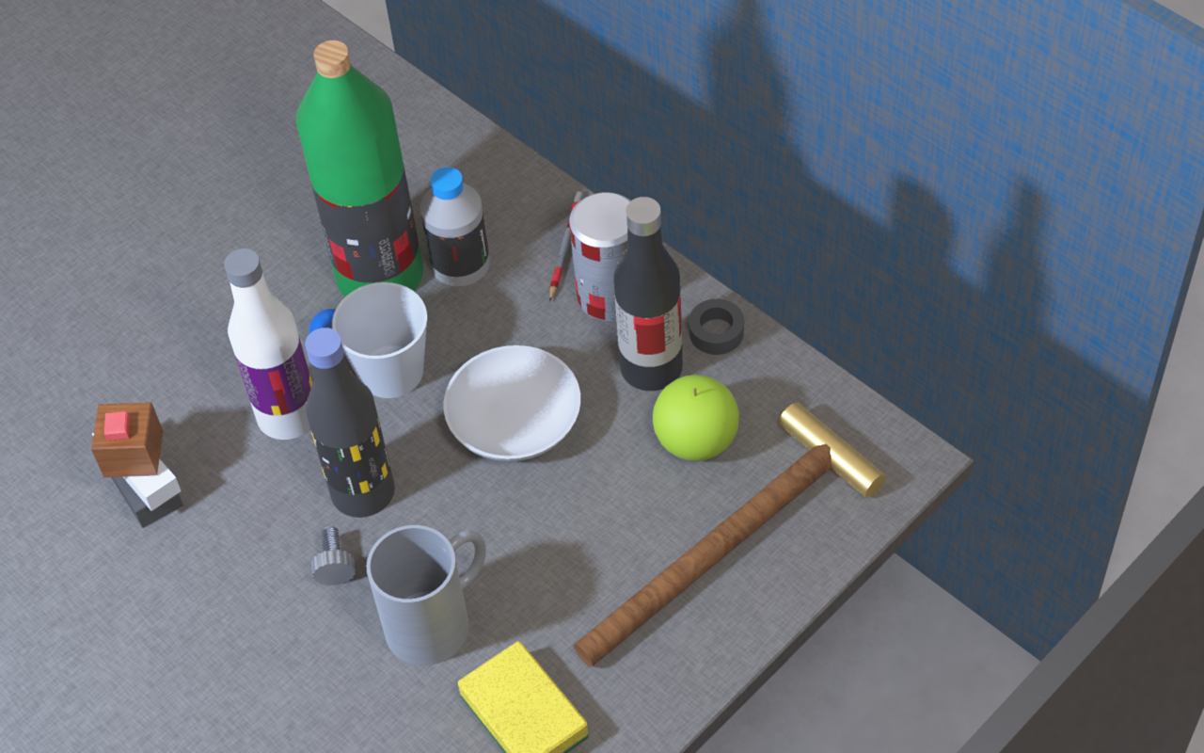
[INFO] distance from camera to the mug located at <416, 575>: 1.84 metres
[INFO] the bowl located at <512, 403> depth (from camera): 1.98 metres
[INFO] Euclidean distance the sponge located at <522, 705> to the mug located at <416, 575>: 0.16 metres
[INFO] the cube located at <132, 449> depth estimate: 1.86 metres
